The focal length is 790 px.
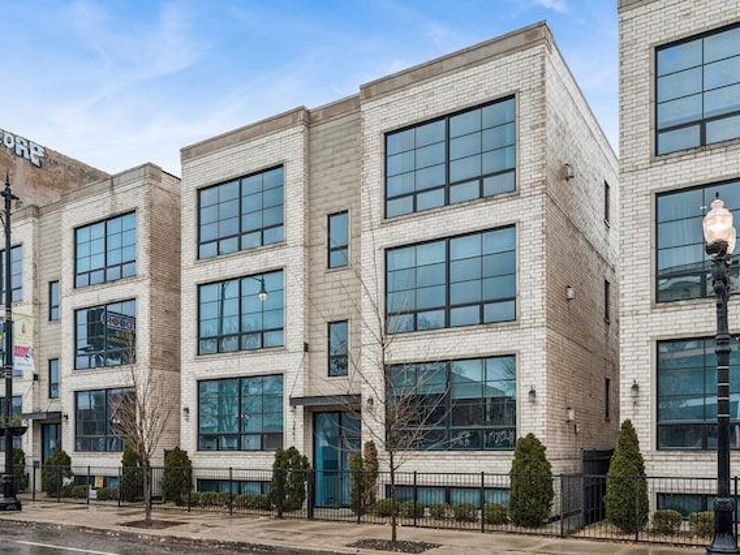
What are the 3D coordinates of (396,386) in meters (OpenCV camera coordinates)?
(0.72, 2.92, 21.20)

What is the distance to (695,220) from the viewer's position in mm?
17262

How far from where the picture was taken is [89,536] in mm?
18427

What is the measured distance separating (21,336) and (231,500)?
8.51m

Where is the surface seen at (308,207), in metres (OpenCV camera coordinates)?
(-1.90, -2.14, 24.25)

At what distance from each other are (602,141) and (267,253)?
11.3m

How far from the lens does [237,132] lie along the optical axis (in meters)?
25.9

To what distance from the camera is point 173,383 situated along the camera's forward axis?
2847 cm

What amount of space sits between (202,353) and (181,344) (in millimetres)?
927

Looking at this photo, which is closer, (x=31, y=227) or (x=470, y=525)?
(x=470, y=525)

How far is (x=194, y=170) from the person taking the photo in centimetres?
2693

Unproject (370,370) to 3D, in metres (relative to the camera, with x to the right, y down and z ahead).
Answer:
(0.02, 2.54, 21.58)

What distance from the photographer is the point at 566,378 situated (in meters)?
20.1

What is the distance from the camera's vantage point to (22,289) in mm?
32820

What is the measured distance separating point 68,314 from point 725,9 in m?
24.6

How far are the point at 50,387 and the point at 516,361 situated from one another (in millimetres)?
20758

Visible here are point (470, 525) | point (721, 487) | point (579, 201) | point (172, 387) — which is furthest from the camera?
point (172, 387)

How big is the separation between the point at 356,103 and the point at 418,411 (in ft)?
30.6

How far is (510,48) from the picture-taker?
20037mm

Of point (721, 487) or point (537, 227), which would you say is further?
point (537, 227)

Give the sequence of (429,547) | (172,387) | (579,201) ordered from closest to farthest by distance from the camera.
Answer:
(429,547)
(579,201)
(172,387)

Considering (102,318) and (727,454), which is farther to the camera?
(102,318)

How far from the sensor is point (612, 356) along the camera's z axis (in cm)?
2492
